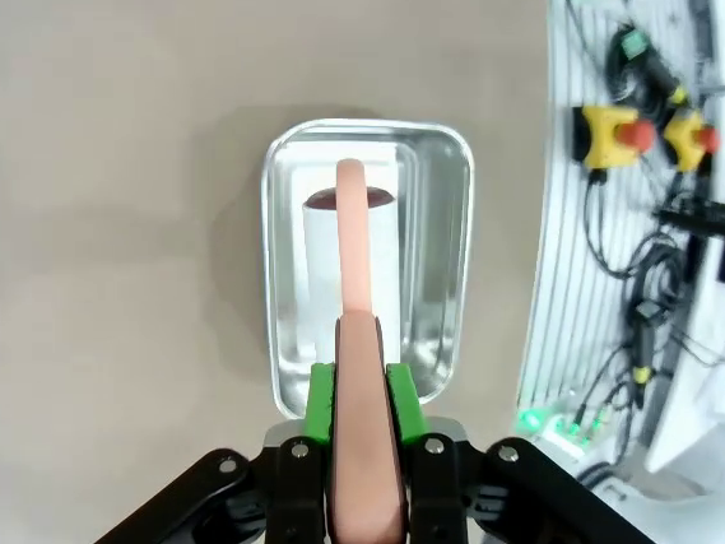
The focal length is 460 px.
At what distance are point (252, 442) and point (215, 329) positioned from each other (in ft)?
0.331

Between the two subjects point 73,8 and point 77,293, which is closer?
point 73,8

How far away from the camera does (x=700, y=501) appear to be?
428 millimetres

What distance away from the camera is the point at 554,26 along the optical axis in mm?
501

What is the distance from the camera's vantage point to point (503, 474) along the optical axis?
100 mm

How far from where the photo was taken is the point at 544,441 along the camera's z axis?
2.121ft

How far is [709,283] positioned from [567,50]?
56.1 cm

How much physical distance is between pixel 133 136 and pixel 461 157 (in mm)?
197

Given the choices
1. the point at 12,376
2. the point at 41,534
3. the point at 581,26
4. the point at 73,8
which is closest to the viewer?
the point at 73,8

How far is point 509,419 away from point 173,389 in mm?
318

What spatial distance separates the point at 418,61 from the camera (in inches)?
11.73

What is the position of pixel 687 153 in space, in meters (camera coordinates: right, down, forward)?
(0.520, -0.188, 0.596)

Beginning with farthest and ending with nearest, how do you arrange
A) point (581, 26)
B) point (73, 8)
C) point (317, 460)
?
point (581, 26), point (73, 8), point (317, 460)

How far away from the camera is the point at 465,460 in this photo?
10.9cm

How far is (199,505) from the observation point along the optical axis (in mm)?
92

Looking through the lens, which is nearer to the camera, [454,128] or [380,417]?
[380,417]

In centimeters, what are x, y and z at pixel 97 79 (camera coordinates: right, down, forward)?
(-15.6, -11.3, 22.5)

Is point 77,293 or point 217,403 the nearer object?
point 77,293

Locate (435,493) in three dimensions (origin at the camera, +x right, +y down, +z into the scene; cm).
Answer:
(1.6, 4.9, 9.3)

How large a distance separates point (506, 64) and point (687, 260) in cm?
66.1

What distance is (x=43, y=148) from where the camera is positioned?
22.4cm

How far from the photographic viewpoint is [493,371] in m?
0.406

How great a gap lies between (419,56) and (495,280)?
0.621ft
